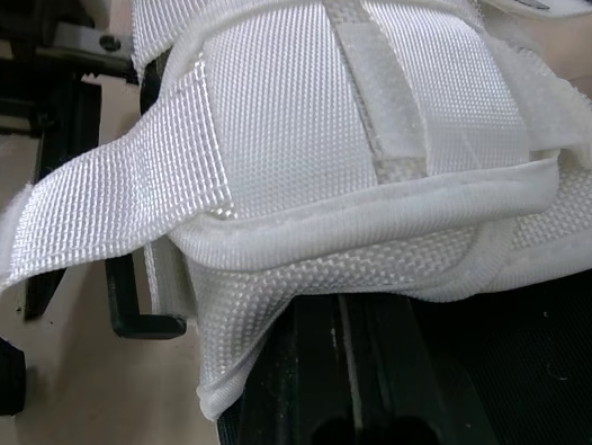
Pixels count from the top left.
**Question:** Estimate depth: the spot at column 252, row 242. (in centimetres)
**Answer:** 6.4 centimetres.

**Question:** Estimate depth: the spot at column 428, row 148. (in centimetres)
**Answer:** 6.7 centimetres.

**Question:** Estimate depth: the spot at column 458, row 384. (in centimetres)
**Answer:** 6.0 centimetres.

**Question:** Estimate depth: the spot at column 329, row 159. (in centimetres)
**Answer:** 6.7 centimetres.

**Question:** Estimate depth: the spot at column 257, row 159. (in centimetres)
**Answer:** 6.8 centimetres.

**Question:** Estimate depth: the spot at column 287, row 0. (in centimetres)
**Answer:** 7.8 centimetres.

